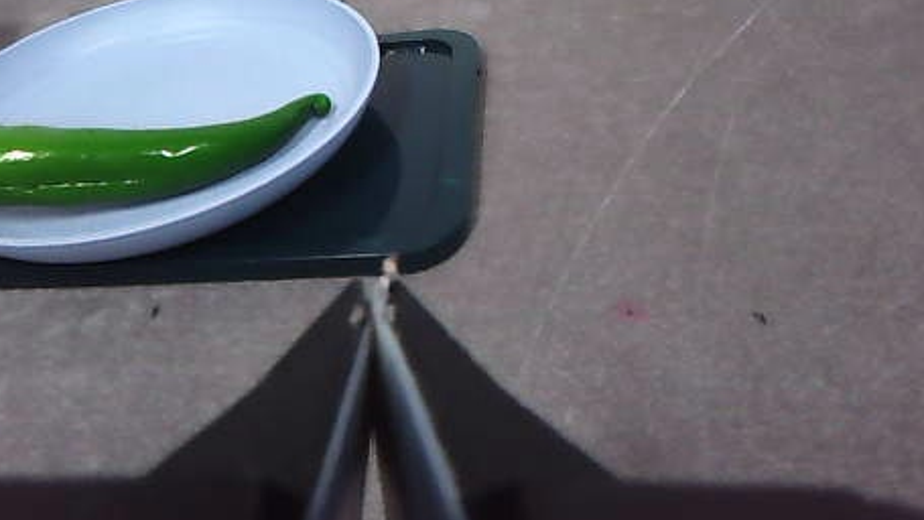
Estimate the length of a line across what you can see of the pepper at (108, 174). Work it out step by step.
True span: about 2.8 cm
Edge pixels: (105, 129), (111, 201)
Span in the image = sqrt((111 - 105)^2 + (201 - 129)^2) = 72 px
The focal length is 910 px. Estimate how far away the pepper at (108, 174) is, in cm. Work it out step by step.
Depth = focal length * true span / span in the image = 910 * 2.8 / 72 = 35.4 cm
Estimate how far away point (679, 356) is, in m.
0.268
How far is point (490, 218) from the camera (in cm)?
33.3
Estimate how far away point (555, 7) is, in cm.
45.8
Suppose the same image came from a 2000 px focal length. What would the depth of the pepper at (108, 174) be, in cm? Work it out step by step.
Depth = focal length * true span / span in the image = 2000 * 2.8 / 72 = 77.8 cm
